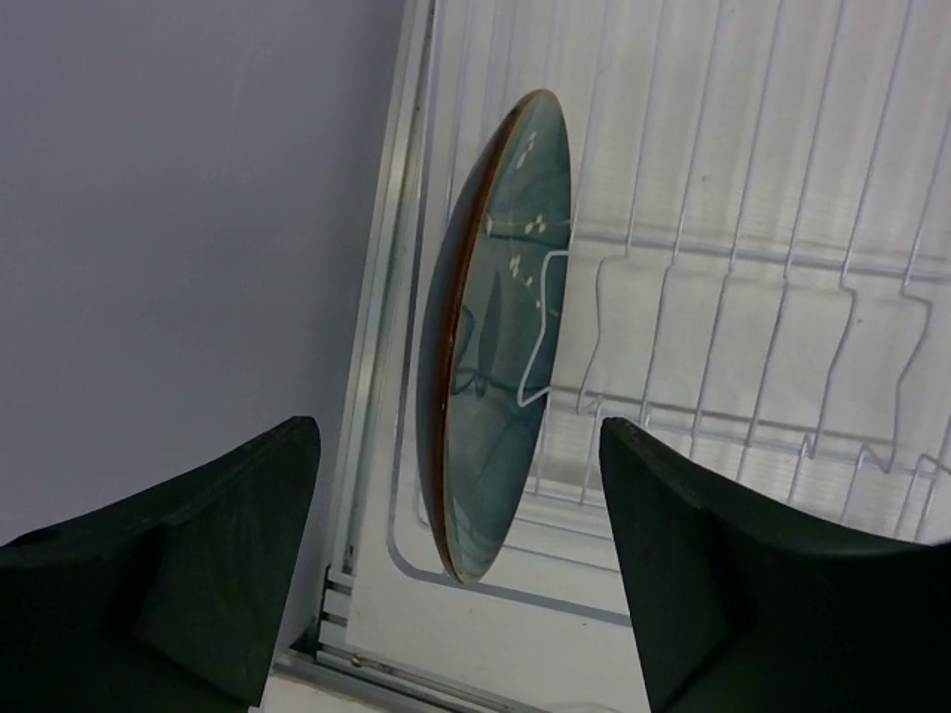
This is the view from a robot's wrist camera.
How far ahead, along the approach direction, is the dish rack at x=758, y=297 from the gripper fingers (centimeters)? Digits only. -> 16.7
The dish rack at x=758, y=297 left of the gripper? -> No
